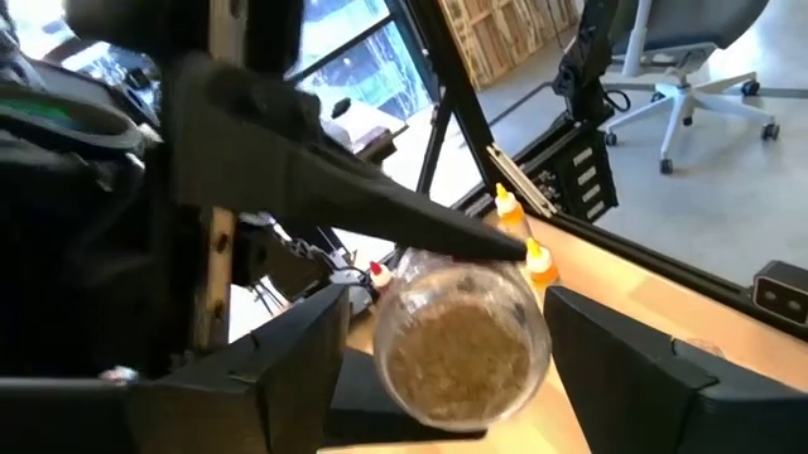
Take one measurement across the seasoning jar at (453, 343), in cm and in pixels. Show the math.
Physical size ~ 3.8 cm
Endpoints: (376, 332), (549, 357)
Size in pixels = sqrt((549 - 376)**2 + (357 - 332)**2) = 175 px
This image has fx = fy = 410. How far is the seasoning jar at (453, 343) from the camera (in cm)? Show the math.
Depth = focal length * physical size / size in pixels = 410 * 3.8 / 175 = 8.9 cm
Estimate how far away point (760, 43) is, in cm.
221.8
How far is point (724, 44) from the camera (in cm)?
152.0
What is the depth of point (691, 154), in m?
1.798
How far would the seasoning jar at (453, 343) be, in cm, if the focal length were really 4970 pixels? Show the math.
Depth = focal length * physical size / size in pixels = 4970 * 3.8 / 175 = 107.9 cm
